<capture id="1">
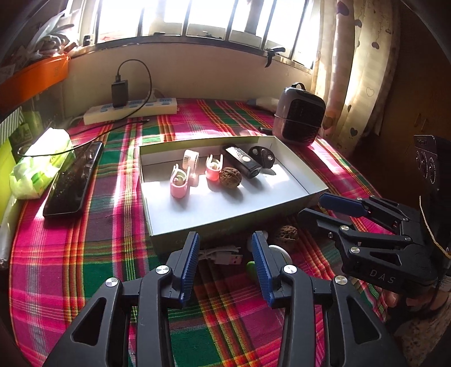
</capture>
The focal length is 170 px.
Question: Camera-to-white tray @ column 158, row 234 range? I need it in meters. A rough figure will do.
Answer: 0.13 metres

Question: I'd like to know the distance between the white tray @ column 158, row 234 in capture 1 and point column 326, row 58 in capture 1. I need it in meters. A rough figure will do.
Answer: 0.71 metres

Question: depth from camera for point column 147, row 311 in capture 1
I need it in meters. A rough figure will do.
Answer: 0.05 metres

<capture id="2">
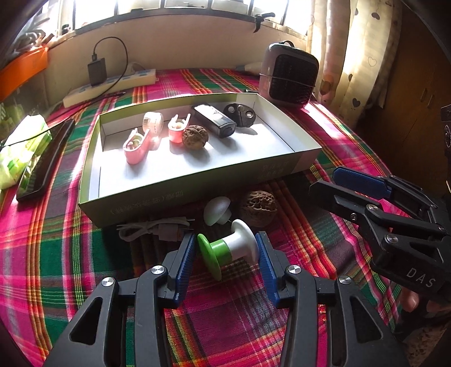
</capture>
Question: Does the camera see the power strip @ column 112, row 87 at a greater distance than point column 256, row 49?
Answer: no

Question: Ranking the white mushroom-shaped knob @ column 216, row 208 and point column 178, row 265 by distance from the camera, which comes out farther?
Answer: the white mushroom-shaped knob @ column 216, row 208

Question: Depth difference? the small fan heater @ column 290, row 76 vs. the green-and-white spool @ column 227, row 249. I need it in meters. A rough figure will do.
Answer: 0.16 metres

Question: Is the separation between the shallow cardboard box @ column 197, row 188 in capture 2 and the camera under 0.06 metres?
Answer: no

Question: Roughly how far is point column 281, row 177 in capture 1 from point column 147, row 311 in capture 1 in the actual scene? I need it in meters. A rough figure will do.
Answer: 0.27 metres

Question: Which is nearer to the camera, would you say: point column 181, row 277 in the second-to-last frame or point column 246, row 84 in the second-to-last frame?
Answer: point column 181, row 277 in the second-to-last frame

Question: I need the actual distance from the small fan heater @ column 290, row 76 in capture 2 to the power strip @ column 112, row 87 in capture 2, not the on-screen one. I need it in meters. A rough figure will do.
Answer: 0.39 metres

